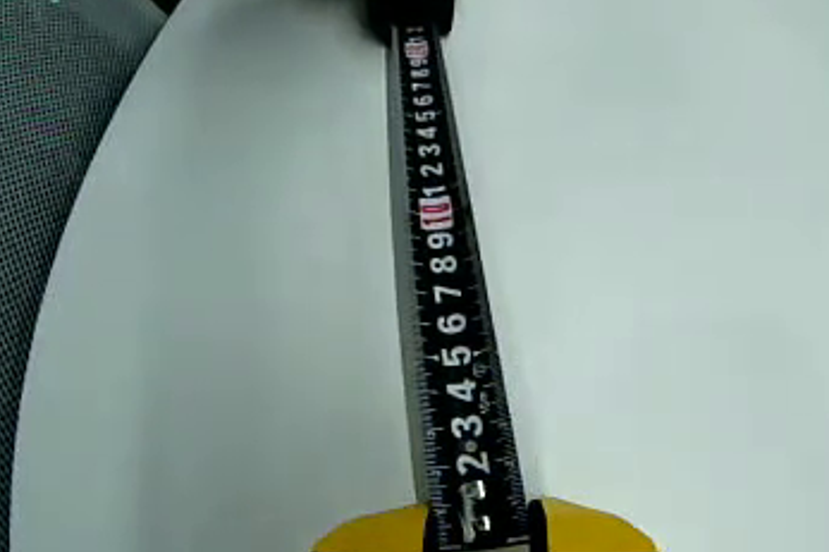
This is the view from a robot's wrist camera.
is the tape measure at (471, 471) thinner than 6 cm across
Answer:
yep
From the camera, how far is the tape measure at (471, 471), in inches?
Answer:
It's about 4.6 in away.
